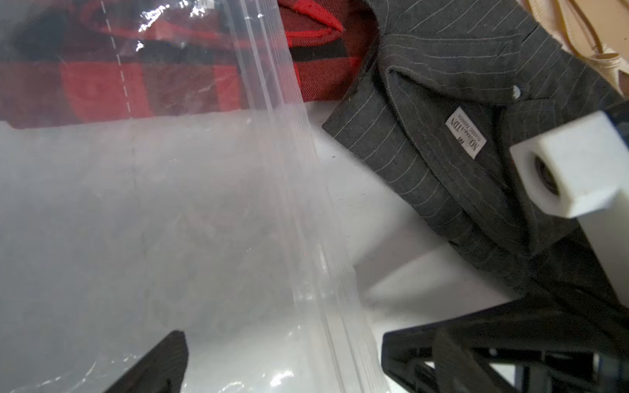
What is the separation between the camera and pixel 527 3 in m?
0.267

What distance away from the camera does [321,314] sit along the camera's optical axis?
162mm

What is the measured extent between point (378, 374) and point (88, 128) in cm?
22.5

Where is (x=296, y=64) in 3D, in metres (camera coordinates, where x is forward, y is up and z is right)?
(0.175, 0.084, -0.013)

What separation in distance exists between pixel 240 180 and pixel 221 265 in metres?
0.051

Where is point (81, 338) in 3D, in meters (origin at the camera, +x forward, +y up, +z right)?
(0.134, -0.070, -0.123)

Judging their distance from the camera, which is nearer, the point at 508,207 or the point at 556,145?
the point at 556,145

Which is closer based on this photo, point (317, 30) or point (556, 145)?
point (556, 145)

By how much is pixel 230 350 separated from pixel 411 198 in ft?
0.458

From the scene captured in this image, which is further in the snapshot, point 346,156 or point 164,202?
point 346,156

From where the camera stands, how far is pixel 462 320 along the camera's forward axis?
11.6 cm

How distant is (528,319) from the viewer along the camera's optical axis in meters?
0.105

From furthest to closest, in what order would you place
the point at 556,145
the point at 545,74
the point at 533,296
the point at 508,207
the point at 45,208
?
the point at 545,74 > the point at 508,207 > the point at 45,208 > the point at 533,296 > the point at 556,145

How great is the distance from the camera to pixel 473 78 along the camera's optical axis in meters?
0.184

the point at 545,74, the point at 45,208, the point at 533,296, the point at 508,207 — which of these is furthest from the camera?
the point at 545,74

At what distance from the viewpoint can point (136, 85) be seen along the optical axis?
0.155 metres

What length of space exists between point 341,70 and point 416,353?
16.5cm

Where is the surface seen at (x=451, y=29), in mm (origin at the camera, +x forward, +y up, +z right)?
(182, 110, 96)

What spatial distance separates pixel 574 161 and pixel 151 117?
20.7cm

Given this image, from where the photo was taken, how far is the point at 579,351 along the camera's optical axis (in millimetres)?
95

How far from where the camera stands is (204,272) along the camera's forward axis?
0.153 meters

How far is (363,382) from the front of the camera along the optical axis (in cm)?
15.8

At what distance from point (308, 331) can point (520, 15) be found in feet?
0.891
